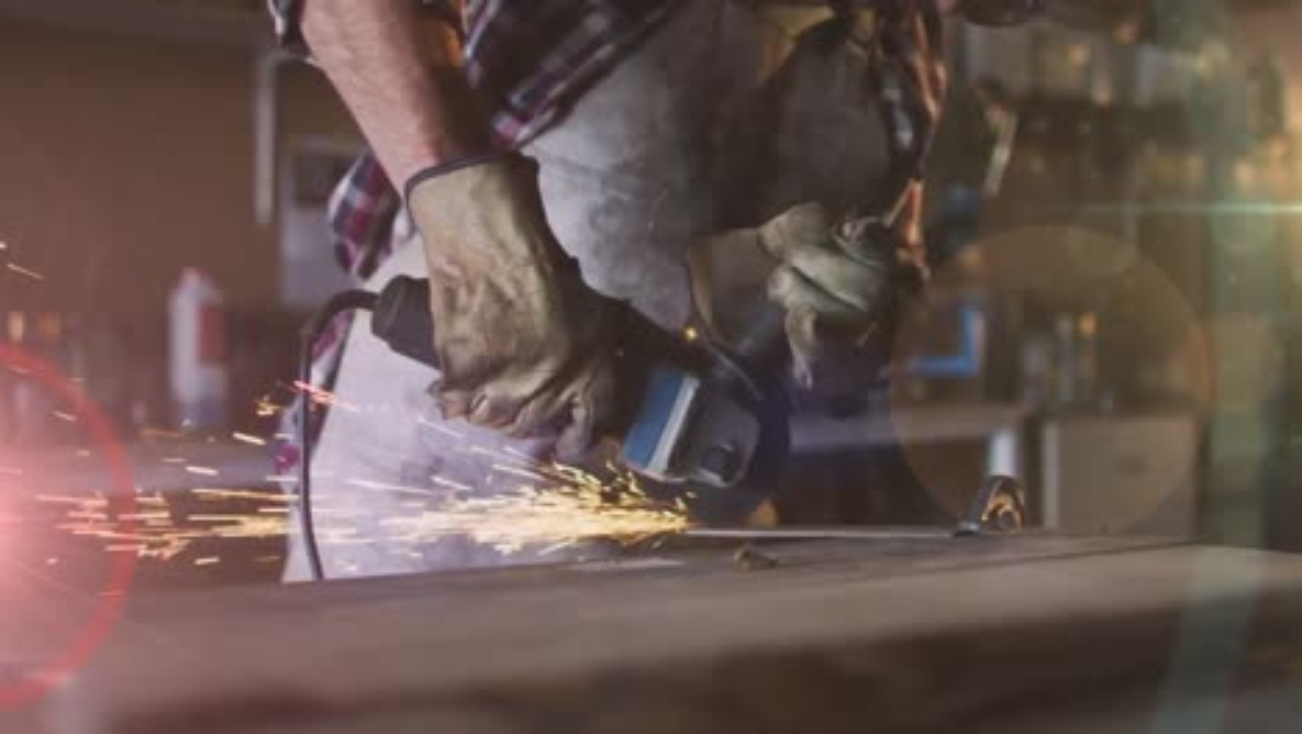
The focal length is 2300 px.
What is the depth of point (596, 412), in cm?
138.6
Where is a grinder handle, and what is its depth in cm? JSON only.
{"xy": [407, 321], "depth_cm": 142.5}
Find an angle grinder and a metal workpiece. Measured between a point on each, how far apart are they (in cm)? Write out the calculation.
Angle grinder: pixel (666, 404), depth: about 142.0 cm
Metal workpiece: pixel (972, 524), depth: about 142.1 cm
Gap across the image: about 20.3 cm
Depth gap = 142.1 - 142.0 = 0.1 cm
Total distance = sqrt(gap across the image^2 + depth gap^2) = sqrt(20.3^2 + 0.1^2) = 20.3 cm
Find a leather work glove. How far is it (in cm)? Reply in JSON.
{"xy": [510, 307], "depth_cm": 137.2}
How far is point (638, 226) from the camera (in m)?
1.529
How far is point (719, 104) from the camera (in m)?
1.552
